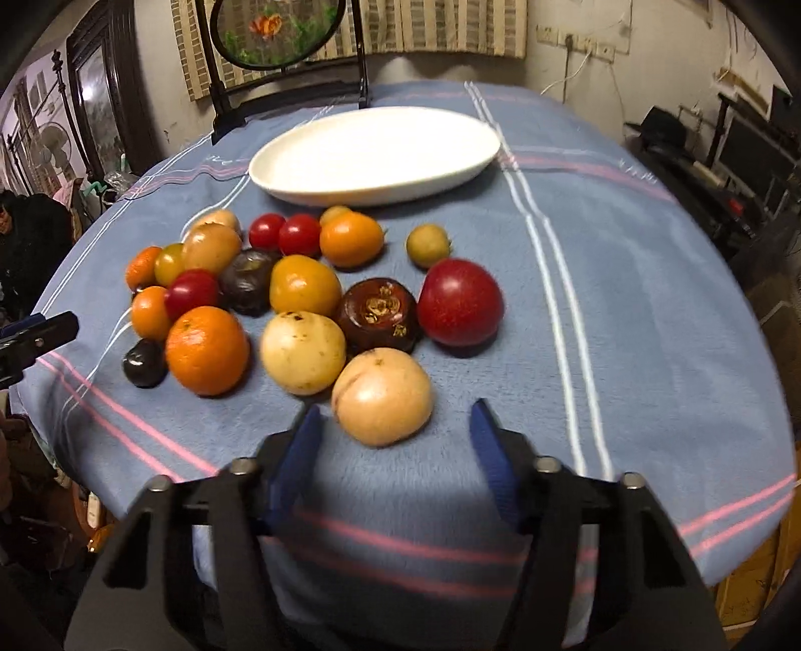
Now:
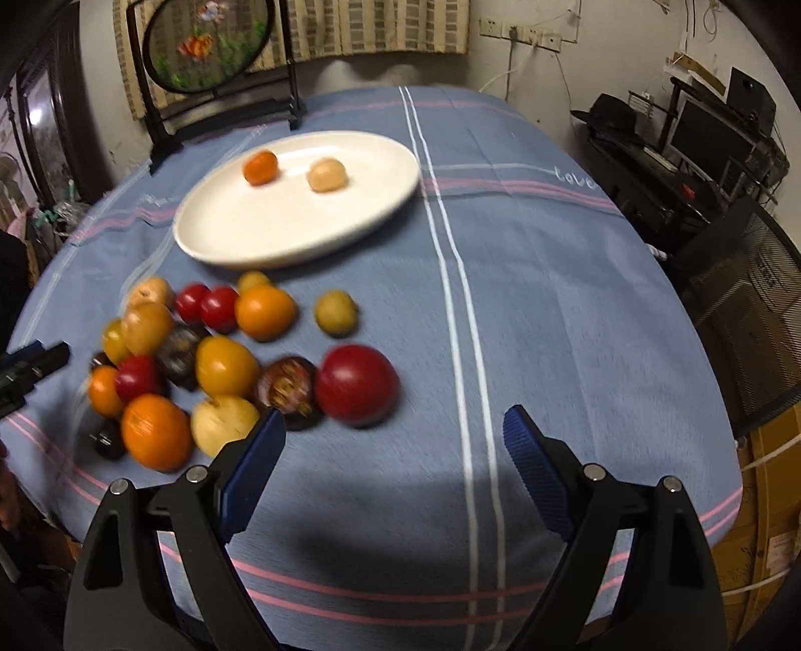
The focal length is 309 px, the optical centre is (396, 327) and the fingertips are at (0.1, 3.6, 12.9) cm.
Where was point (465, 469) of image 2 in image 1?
[567, 406]
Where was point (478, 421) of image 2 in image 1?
[575, 360]
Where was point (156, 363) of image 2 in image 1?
[218, 282]
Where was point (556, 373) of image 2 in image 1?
[640, 325]
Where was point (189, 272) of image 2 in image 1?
[261, 211]
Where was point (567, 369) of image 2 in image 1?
[649, 323]
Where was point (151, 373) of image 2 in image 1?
[212, 290]
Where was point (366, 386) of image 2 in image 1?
[476, 304]
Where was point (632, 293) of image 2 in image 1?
[696, 270]
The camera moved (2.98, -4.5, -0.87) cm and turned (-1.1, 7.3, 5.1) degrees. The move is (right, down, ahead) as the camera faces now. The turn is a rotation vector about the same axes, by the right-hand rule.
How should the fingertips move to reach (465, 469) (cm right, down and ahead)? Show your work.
In image 1: (567, 406)
Lens distortion: too large to triangulate
Estimated depth ≈ 14.2 cm
Right of the camera ≈ 3.5 cm
Down from the camera ≈ 7.2 cm
Offset = (right, down, depth) - fingertips = (3.5, 7.2, 14.2) - (0.1, 3.6, 12.9) = (3.4, 3.6, 1.3) cm
Would the fingertips close on that exact spot? no
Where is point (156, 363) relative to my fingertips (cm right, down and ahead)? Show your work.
In image 1: (218, 282)
Lens distortion: too large to triangulate
Estimated depth ≈ 16.1 cm
Right of the camera ≈ -16.3 cm
Down from the camera ≈ 2.4 cm
Offset = (right, down, depth) - fingertips = (-16.3, 2.4, 16.1) - (0.1, 3.6, 12.9) = (-16.4, -1.2, 3.2) cm
Would the fingertips close on that exact spot? no
